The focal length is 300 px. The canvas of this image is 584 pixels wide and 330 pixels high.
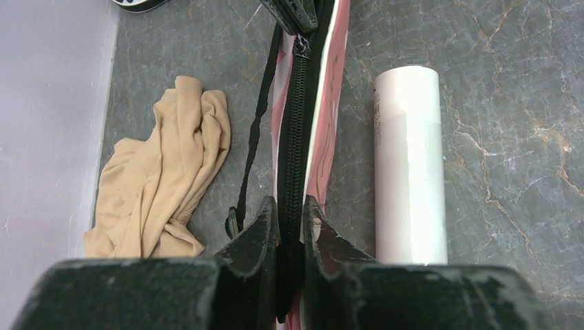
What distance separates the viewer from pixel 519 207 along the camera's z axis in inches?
11.25

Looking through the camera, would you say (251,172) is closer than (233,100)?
Yes

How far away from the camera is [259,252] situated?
0.080 m

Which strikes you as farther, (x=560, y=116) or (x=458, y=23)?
(x=458, y=23)

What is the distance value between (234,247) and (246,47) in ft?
1.371

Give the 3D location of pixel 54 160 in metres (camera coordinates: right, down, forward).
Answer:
(-0.402, -0.009, 0.489)

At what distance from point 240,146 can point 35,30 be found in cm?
39.5

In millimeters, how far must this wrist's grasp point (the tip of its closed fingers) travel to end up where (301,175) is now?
25

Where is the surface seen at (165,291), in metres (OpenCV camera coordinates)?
(-0.014, 0.013, 0.032)

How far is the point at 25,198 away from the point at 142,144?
20.1 cm

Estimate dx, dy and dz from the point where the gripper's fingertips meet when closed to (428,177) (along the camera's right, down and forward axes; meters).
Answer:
(0.122, -0.008, 0.121)

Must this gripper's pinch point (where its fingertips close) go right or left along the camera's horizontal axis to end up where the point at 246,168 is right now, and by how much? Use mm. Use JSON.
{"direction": "left", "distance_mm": 67}

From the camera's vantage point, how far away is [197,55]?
1.581 ft

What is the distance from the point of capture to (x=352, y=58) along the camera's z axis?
0.378 metres

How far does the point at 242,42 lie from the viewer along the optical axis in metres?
0.450

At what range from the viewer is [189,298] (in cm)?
3.1

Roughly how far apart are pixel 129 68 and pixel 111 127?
0.372 feet

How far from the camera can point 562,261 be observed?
267mm

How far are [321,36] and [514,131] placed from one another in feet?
0.833

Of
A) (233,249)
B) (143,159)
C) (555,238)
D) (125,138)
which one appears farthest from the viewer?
(125,138)

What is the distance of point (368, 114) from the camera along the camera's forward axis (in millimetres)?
358

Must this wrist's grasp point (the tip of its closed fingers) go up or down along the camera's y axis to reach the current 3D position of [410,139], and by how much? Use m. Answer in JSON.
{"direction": "up", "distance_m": 0.043}

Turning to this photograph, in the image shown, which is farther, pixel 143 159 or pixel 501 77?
pixel 143 159

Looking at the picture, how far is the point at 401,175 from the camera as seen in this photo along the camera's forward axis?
0.901 feet

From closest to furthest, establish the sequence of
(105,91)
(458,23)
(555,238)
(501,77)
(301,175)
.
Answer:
(301,175)
(555,238)
(501,77)
(458,23)
(105,91)

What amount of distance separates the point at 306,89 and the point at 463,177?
241 mm

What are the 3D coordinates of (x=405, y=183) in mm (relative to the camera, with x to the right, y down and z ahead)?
(99, 16, 272)
